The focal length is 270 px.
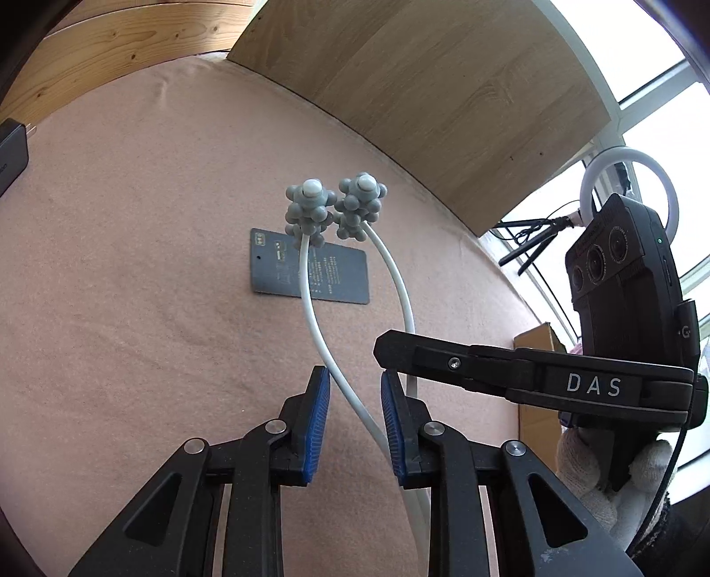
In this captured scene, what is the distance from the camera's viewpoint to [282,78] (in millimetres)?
294

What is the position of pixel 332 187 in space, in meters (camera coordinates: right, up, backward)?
(-0.023, 0.113, -0.251)

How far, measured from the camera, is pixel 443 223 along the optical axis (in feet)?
1.25

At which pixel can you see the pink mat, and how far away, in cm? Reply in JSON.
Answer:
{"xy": [132, 266], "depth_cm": 11.1}

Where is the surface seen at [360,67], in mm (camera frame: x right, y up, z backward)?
(5, 337, -284)

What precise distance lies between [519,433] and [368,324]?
0.884 ft

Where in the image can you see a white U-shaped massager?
(310,302)

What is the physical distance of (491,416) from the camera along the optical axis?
25.5cm

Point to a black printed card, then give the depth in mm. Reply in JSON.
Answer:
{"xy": [341, 279], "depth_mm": 202}

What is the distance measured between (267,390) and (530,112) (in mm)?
513

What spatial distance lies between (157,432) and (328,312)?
0.426 ft

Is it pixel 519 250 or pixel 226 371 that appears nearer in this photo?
pixel 226 371

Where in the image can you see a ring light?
[629, 177]

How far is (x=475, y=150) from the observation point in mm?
363

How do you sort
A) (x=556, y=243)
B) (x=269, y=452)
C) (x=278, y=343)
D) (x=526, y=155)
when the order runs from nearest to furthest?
(x=269, y=452) < (x=278, y=343) < (x=526, y=155) < (x=556, y=243)

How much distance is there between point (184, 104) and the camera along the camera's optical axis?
174mm

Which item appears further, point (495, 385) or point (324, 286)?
point (324, 286)

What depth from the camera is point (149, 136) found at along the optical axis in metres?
0.14

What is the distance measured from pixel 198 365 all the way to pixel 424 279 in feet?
0.74

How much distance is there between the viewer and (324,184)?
0.802 ft

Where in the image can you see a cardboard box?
[537,346]

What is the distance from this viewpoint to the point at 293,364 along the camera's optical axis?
151mm
